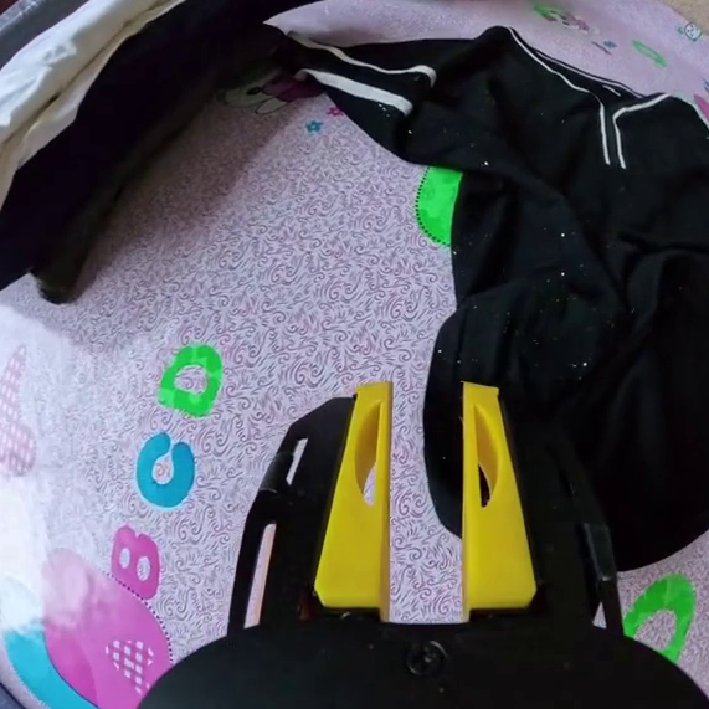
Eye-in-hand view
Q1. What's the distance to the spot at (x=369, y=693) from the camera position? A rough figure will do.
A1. 4 centimetres

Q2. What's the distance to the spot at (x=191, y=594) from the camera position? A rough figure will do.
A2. 18 centimetres

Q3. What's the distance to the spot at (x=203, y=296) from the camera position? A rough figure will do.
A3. 24 centimetres

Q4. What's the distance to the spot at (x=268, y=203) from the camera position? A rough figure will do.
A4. 26 centimetres

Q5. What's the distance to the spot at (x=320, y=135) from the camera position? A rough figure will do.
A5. 28 centimetres

